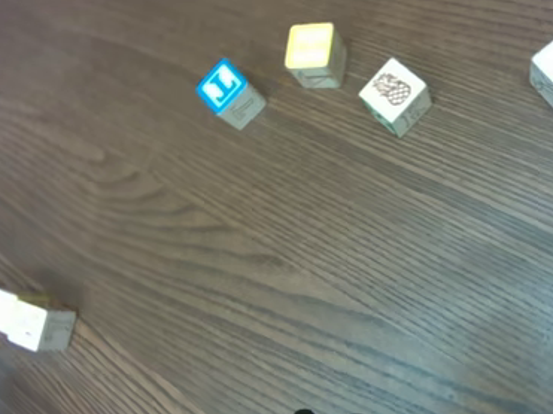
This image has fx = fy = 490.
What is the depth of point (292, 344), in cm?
31.9
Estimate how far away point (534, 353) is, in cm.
27.3
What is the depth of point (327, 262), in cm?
31.9
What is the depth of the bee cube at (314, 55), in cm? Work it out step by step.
Actual size ≈ 4.0 cm
Endpoints: (286, 55), (346, 55)
Size in the image = 346 − 286 = 60 px
Depth = focal length × actual size ÷ size in the image = 490 × 4.0 ÷ 60 = 32.7 cm
